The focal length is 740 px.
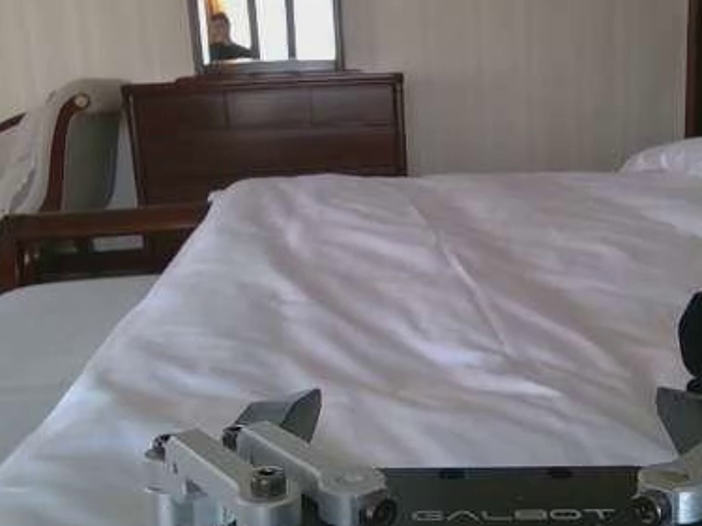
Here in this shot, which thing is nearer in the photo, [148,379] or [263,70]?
[148,379]

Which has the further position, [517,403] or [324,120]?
[324,120]

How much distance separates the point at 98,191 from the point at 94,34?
813mm

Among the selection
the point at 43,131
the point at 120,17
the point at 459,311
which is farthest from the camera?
the point at 120,17

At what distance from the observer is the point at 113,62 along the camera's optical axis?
3.579 metres

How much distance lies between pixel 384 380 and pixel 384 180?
1.101 metres

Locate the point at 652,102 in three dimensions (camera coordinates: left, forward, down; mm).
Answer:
(-1597, 3724, -856)

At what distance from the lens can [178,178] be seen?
324.8 cm

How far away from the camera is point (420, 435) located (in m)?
0.509

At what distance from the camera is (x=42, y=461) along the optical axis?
1.613ft

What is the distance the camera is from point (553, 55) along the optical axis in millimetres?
3656

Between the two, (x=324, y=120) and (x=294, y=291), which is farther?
(x=324, y=120)

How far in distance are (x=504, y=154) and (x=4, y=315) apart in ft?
9.091

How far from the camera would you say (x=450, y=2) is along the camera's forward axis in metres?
3.579

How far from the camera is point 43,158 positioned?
2.936 m

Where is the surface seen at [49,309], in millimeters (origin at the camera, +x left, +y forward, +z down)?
(563, 1481, 87)

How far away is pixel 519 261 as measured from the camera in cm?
91.9

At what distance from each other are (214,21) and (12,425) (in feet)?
9.398

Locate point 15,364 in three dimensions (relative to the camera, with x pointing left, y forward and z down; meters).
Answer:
(0.505, 1.204, 0.153)

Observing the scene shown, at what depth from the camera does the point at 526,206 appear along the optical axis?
125.0 cm

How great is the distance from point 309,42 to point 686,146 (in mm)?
2262

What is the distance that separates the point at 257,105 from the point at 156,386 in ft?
8.878

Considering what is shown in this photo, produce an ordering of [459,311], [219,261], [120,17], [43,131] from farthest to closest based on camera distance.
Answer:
[120,17], [43,131], [219,261], [459,311]
